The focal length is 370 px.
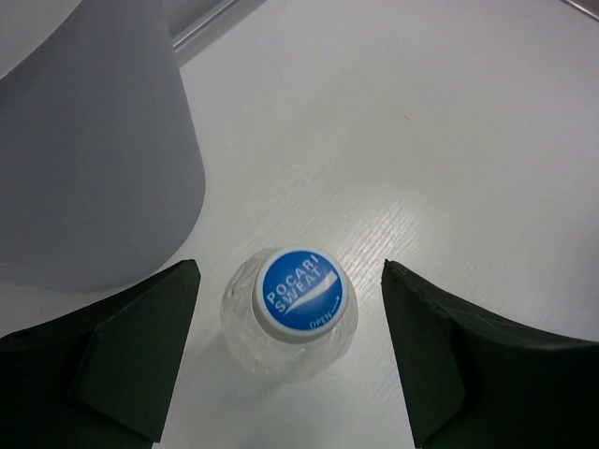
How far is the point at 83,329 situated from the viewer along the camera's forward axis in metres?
0.079

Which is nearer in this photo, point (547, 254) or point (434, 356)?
point (434, 356)

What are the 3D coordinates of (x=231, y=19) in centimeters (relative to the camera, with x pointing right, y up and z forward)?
(-8.1, 23.3, 41.2)

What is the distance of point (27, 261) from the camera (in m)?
0.185

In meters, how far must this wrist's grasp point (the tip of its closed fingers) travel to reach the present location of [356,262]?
0.189

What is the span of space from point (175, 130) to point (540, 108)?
385 millimetres

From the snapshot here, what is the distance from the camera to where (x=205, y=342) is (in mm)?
301

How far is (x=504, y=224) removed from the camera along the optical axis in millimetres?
349

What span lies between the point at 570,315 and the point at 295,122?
1.025ft

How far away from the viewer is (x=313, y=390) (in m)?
0.294

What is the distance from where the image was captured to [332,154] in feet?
1.190

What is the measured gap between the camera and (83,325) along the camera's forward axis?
0.082 m

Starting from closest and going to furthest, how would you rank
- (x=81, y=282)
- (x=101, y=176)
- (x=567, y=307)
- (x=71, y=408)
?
(x=71, y=408), (x=101, y=176), (x=81, y=282), (x=567, y=307)

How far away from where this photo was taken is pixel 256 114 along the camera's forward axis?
1.223 ft

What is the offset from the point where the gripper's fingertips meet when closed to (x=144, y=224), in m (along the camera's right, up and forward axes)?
(-0.097, 0.018, 0.090)

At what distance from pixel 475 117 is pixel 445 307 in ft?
1.164

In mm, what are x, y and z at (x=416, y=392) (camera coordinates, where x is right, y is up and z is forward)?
(32, -48, 105)

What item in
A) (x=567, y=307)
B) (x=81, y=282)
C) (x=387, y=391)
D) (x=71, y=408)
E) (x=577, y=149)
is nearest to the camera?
(x=71, y=408)

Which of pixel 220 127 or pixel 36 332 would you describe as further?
pixel 220 127

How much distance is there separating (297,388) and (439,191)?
0.733 feet

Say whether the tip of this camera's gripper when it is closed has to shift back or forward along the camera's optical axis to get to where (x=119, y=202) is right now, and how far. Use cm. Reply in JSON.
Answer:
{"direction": "forward", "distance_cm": 4.4}

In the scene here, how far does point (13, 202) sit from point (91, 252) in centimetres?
8.5

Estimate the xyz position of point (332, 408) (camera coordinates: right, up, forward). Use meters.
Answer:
(0.024, -0.146, 0.291)

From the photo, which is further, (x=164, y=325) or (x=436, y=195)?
(x=436, y=195)

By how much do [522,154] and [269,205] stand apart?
0.266 m

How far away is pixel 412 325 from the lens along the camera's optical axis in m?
0.108

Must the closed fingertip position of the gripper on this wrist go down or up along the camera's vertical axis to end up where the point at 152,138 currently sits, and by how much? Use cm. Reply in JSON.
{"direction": "up", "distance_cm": 6.3}
